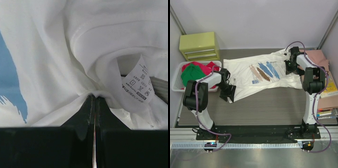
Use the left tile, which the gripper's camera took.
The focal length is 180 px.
more distant: pixel (37, 135) or the care label located at (137, 83) ... The care label located at (137, 83).
depth to pixel (91, 132) ... 3 inches.
pixel (88, 107) depth from viewpoint ... 4 inches.
pixel (59, 118) depth from viewpoint ... 7 inches.
pixel (51, 13) z distance from camera ... 5 inches.
estimated depth of pixel (34, 69) ... 6 inches.
3D distance between pixel (37, 135) and the care label located at (137, 83) ... 4 inches.
